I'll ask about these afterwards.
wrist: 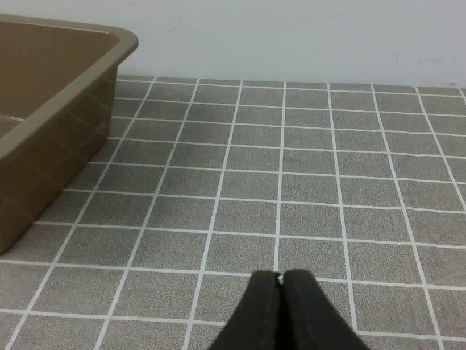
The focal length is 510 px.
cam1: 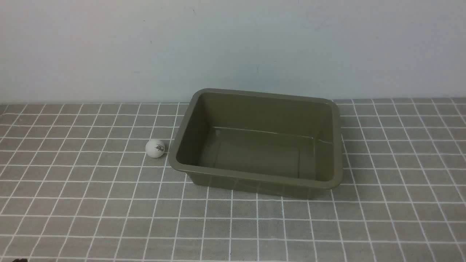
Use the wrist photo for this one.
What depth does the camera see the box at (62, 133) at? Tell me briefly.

Close to 0.356 m.

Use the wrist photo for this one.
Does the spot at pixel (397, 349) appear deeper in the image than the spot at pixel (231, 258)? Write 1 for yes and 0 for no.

0

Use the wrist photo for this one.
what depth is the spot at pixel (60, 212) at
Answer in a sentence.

The depth is 0.390 m.

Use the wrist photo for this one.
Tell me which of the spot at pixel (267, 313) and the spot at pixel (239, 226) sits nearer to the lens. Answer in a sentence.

The nearer one is the spot at pixel (267, 313).

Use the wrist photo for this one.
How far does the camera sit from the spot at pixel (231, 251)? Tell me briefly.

Roughly 0.349 m.

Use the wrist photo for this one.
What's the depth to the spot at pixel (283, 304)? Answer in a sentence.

I'd estimate 0.097 m.

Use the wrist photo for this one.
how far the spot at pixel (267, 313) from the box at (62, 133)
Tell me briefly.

Approximately 0.295 m.

